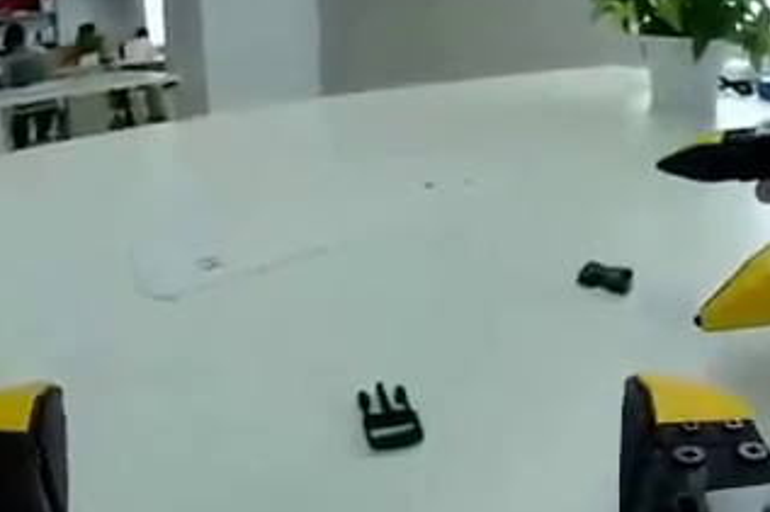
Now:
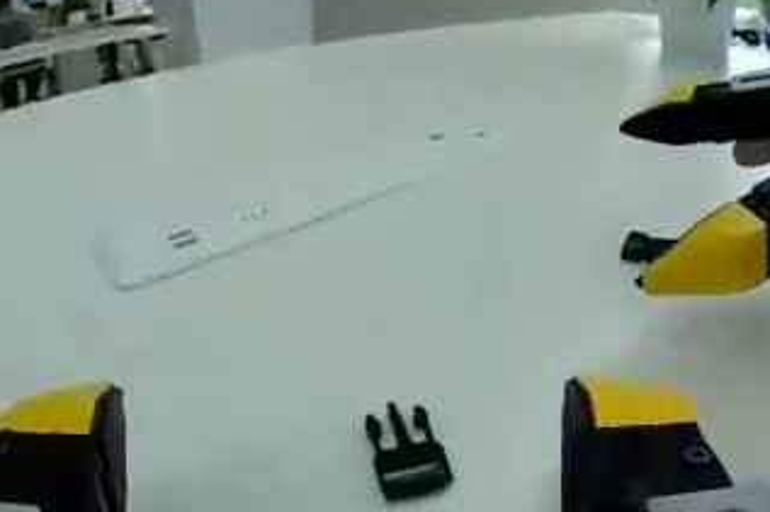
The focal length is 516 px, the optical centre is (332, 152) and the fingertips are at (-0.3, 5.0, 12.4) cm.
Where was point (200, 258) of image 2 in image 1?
[222, 276]
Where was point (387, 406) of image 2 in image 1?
[376, 384]
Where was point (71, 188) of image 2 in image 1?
[99, 216]
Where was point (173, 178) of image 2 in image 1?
[193, 212]
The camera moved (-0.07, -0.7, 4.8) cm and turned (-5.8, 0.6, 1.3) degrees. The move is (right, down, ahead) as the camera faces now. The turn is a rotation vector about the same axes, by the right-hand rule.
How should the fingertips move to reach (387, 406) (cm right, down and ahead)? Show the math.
Match in image 1: (376, 384)
Lens distortion: large, but it has little effect on this depth
Without the rotation = (376, 384) rotated by (5.8, -0.6, -1.3) degrees = (373, 323)
Parallax in y = 323 - 406 = -83 px
Pixels from centre = 323 - 152 = 171 px
Depth = (focal length × move down - pixels from centre × move ahead) / parallax = (516 × (-0.7) - 171 × 4.8) / (-83) = (-361.2 - 820.8) / (-83) = -1182 / (-83) = 14.2 cm
Right of the camera ≈ 1.7 cm
Down from the camera ≈ 7.7 cm
From the fingertips = (right, down, depth) - fingertips = (1.7, 7.7, 14.2) - (-0.3, 5.0, 12.4) = (2.0, 2.7, 1.8) cm
Between the fingers? no
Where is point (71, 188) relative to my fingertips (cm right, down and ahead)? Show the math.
Match in image 1: (99, 216)
Lens distortion: too large to triangulate
Estimated depth ≈ 32.5 cm
Right of the camera ≈ -18.1 cm
Down from the camera ≈ 2.5 cm
From the fingertips = (right, down, depth) - fingertips = (-18.1, 2.5, 32.5) - (-0.3, 5.0, 12.4) = (-17.8, -2.5, 20.1) cm
Between the fingers? no
